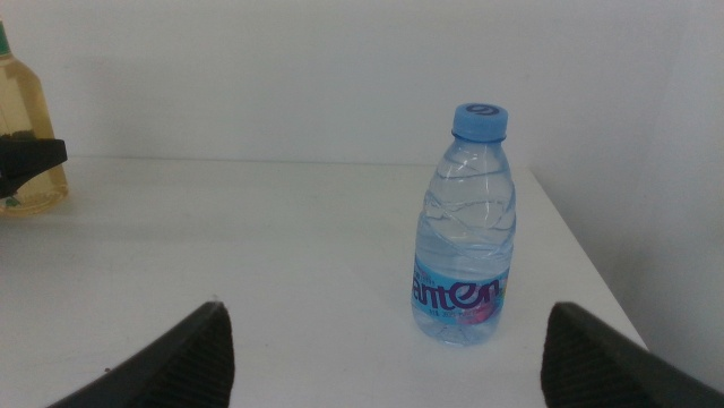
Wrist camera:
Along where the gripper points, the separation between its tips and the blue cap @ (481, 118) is 199 millimetres.
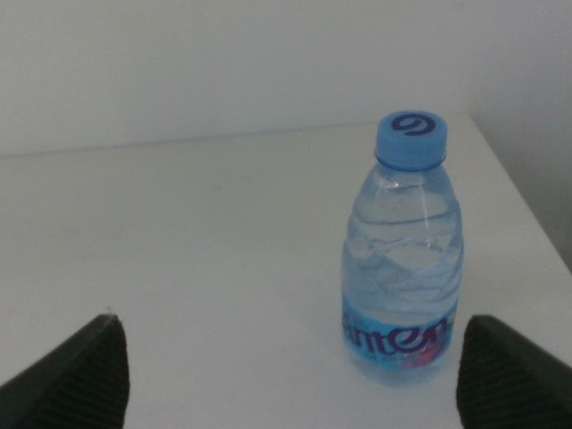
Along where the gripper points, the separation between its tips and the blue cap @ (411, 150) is 139 millimetres.
